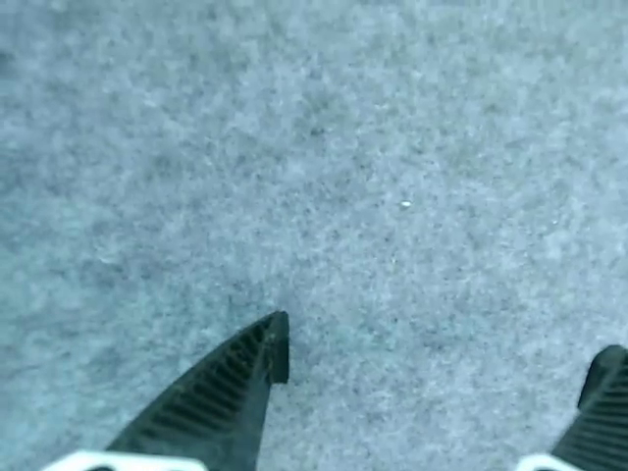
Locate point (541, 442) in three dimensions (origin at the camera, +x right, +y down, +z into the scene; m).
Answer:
(0.063, 0.060, 0.129)

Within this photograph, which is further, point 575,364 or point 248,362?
point 575,364

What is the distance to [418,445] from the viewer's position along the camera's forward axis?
123 mm

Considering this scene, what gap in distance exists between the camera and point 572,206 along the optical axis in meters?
0.129

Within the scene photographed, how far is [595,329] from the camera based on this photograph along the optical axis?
131mm

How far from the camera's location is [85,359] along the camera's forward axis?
0.110 metres

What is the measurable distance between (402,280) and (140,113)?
8.0 centimetres

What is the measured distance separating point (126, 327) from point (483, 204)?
100mm

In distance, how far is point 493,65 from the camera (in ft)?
0.405

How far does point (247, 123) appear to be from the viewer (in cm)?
11.4

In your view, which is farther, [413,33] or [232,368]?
[413,33]

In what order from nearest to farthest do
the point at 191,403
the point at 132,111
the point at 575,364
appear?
the point at 191,403
the point at 132,111
the point at 575,364

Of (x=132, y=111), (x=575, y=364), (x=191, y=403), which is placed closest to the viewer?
(x=191, y=403)

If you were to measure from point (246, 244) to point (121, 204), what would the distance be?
0.105 feet

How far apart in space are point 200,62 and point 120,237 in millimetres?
48

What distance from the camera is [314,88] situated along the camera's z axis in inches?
4.57

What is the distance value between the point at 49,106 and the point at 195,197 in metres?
0.040

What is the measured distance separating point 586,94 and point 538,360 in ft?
0.256

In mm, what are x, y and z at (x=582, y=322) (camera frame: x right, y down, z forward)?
(76, 25, 130)

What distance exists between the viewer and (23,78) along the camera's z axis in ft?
0.345

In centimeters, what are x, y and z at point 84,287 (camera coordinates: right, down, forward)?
(-5.9, 1.2, 10.9)

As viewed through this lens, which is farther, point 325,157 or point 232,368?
point 325,157

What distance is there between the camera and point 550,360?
12.9cm
